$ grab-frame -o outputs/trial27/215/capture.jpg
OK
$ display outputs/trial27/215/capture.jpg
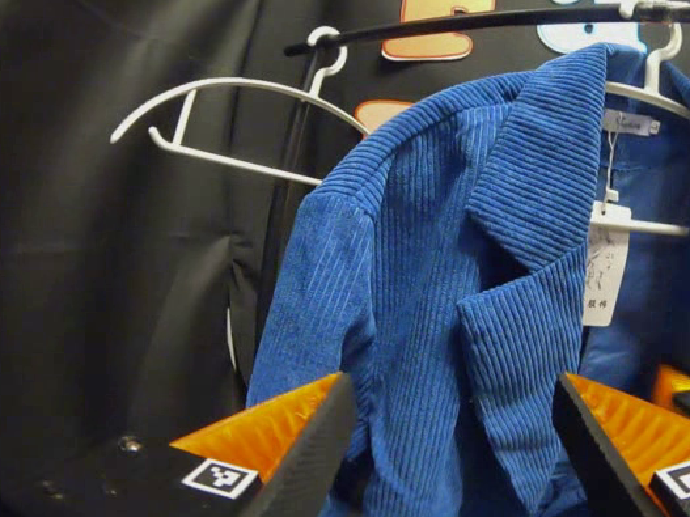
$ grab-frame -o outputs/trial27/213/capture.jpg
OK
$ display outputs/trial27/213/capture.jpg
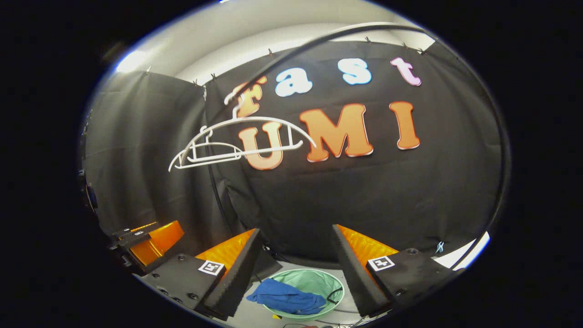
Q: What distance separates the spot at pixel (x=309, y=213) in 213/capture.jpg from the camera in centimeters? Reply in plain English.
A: The spot at pixel (x=309, y=213) in 213/capture.jpg has a depth from the camera of 90.1 cm.
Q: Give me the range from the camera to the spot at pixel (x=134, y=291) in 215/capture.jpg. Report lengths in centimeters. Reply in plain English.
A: The camera sees the spot at pixel (x=134, y=291) in 215/capture.jpg at a depth of 70.2 cm.
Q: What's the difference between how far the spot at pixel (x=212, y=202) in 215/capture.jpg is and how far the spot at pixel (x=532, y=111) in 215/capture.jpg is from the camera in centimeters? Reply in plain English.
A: Taking the spot at pixel (x=532, y=111) in 215/capture.jpg as the reference, the spot at pixel (x=212, y=202) in 215/capture.jpg is farther away by 69.0 cm.
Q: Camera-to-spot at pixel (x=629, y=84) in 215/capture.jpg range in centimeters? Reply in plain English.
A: Looking through the camera, the spot at pixel (x=629, y=84) in 215/capture.jpg is about 20.8 cm away.
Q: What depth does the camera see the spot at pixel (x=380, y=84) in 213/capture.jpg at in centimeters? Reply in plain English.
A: Seen from the camera, the spot at pixel (x=380, y=84) in 213/capture.jpg lies at a depth of 60.5 cm.
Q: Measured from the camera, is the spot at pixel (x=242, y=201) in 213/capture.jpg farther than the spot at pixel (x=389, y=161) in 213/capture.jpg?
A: Yes.
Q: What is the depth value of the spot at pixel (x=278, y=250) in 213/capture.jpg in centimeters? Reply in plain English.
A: The distance between the lens and the spot at pixel (x=278, y=250) in 213/capture.jpg is 107.4 cm.
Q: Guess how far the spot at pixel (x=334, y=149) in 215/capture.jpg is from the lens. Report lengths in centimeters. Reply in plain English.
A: Looking through the camera, the spot at pixel (x=334, y=149) in 215/capture.jpg is about 80.5 cm away.
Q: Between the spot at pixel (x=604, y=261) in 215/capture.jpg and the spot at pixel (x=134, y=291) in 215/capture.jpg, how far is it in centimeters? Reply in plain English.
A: Going straight from the spot at pixel (x=134, y=291) in 215/capture.jpg to the spot at pixel (x=604, y=261) in 215/capture.jpg covers 73.0 cm.
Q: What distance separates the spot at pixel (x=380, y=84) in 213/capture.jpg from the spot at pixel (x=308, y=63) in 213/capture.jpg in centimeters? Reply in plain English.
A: The estimated distance from the spot at pixel (x=308, y=63) in 213/capture.jpg to the spot at pixel (x=380, y=84) in 213/capture.jpg is 46.2 cm.
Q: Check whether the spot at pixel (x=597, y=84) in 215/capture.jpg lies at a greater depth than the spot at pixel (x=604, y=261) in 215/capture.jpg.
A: No.
